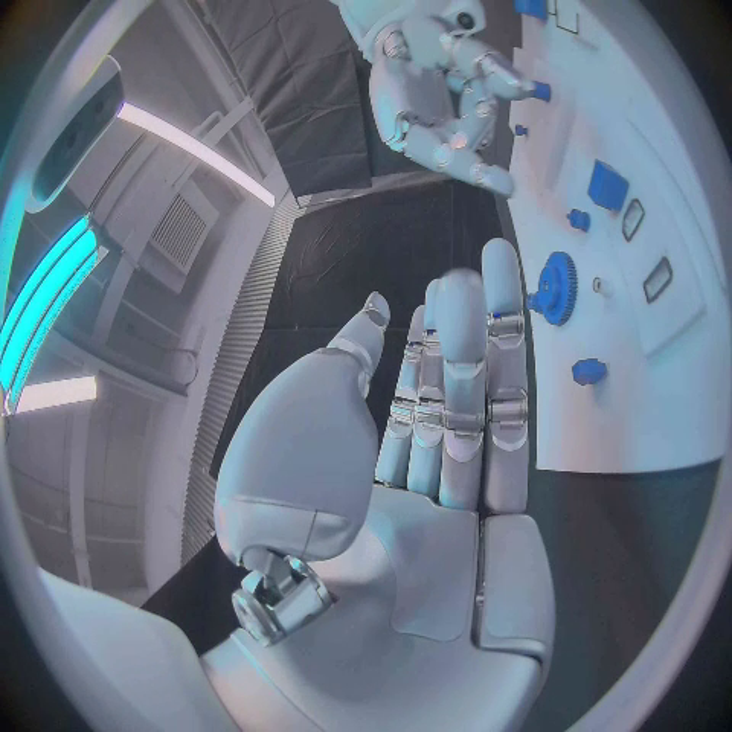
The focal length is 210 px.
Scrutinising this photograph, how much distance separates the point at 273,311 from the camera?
1131mm

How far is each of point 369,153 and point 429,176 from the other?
37.7 cm

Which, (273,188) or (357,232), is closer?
(357,232)

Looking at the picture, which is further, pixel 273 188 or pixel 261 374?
pixel 273 188

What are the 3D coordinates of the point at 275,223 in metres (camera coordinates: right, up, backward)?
(-0.824, 1.014, -1.512)

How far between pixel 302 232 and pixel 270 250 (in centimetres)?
36.5

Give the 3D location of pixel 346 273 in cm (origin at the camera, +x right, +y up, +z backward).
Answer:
(-11.3, 37.2, -95.9)

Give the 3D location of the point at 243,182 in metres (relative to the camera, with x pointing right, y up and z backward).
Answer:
(-1.029, 1.213, -1.223)

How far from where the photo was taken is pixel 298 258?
1.159 m

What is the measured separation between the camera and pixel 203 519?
0.997 m

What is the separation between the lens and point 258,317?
122.6 centimetres

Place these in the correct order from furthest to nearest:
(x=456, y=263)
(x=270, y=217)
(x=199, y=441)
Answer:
(x=270, y=217) > (x=199, y=441) > (x=456, y=263)

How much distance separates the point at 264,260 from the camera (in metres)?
1.393

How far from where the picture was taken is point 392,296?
82.4 centimetres

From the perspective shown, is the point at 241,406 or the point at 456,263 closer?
the point at 456,263

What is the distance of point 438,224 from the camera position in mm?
825

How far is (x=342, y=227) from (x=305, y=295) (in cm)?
37.9

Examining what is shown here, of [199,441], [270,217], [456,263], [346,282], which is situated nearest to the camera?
[456,263]

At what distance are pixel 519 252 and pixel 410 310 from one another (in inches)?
20.63

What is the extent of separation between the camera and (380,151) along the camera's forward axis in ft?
3.218

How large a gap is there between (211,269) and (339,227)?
1.436 metres

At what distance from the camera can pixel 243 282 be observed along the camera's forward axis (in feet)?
4.733

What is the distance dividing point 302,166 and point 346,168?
0.970 feet
